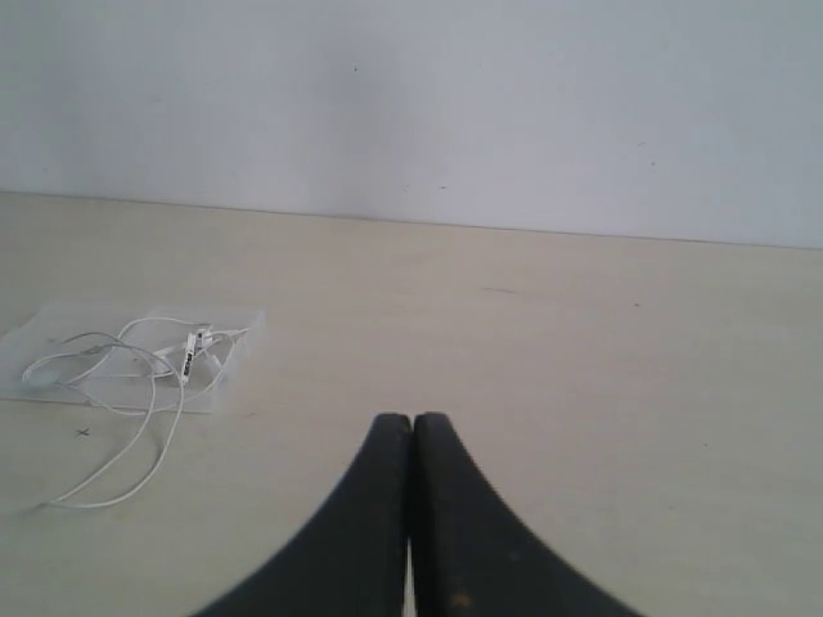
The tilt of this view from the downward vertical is 59 degrees.
